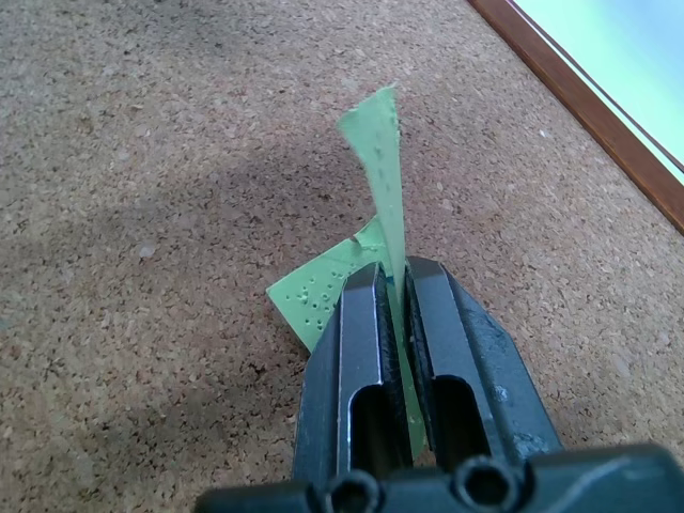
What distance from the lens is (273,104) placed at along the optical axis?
0.134 metres

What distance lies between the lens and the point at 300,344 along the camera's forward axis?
0.102 metres

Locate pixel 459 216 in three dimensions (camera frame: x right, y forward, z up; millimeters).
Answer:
(38, 131, 12)

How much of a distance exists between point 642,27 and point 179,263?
0.828ft

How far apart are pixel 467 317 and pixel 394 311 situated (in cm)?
1.9

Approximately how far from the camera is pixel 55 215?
102 mm

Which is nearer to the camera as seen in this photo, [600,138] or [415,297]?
[415,297]

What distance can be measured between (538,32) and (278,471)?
0.202 m

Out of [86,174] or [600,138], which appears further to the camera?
[600,138]

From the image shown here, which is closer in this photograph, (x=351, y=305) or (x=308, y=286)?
(x=351, y=305)

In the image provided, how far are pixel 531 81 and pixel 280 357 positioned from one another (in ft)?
0.499

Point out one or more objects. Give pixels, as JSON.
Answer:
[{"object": "green note", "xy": [378, 161]}]

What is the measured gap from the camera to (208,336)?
98 millimetres

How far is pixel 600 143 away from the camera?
16.3 cm

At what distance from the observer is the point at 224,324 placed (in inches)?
3.93

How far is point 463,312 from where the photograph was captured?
2.89 inches

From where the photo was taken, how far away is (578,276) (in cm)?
13.1

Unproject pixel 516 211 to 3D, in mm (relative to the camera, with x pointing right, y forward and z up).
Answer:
(59, 138, 15)
